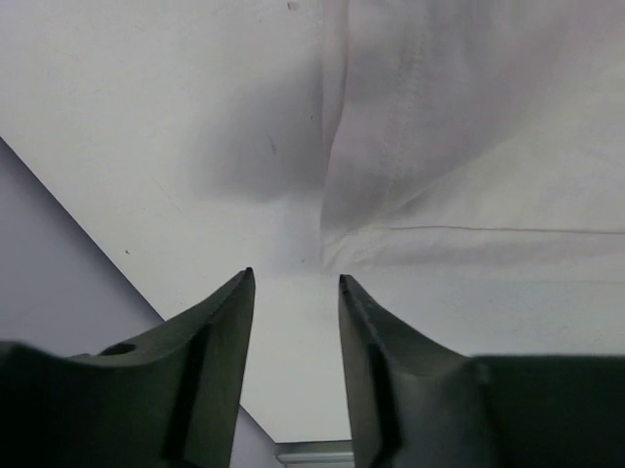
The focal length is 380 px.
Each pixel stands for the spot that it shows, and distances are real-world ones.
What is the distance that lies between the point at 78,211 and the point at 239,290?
0.129 m

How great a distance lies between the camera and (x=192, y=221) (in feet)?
0.629

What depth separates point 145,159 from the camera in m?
0.173

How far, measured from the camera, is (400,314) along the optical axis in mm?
211

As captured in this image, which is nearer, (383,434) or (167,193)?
(383,434)

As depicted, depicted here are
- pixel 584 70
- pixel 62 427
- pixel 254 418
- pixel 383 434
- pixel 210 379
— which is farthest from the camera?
pixel 254 418

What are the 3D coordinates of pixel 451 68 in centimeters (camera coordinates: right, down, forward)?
(4.9, -5.9, 13.3)

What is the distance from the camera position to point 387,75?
13.8 cm

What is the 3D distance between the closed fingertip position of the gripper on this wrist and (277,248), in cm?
4.8

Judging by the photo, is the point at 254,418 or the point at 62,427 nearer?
the point at 62,427

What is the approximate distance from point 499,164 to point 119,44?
0.508 ft

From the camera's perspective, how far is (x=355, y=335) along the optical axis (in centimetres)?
9.2

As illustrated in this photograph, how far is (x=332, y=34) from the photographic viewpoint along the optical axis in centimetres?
13.2

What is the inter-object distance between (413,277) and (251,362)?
13.1cm

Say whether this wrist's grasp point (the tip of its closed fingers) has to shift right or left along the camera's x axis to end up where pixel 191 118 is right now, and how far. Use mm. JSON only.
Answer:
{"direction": "left", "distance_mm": 44}

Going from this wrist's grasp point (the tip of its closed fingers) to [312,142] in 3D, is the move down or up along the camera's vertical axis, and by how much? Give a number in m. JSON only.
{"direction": "up", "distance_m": 0.056}

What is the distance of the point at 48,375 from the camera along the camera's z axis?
0.039 metres

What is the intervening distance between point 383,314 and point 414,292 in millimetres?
104

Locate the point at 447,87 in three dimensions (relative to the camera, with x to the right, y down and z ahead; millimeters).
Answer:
(49, -54, 137)

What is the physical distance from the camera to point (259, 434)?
0.325 m

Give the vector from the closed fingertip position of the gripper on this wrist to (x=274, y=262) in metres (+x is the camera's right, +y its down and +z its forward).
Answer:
(-0.013, -0.004, 0.052)

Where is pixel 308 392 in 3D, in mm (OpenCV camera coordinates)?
(-2, 112, 274)

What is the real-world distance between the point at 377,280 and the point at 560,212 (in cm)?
8.7

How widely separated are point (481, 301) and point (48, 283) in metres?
0.224

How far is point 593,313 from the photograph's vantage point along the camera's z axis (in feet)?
0.628

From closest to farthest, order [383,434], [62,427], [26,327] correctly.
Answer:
1. [62,427]
2. [383,434]
3. [26,327]
